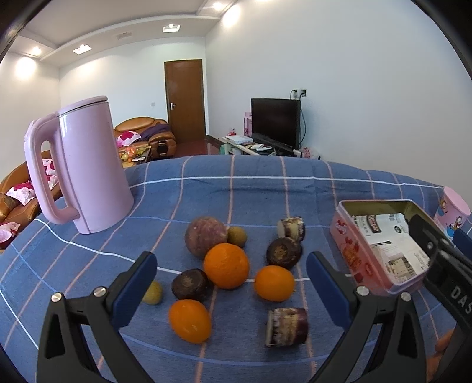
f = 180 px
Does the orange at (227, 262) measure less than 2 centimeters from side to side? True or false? false
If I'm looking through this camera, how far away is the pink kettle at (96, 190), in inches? about 9.0 inches
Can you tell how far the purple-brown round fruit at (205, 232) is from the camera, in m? about 0.189 meters
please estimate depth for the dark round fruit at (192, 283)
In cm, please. about 15.2 centimeters
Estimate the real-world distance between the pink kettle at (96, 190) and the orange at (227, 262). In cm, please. about 23.3 centimeters
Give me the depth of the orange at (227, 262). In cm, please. about 15.8 centimeters
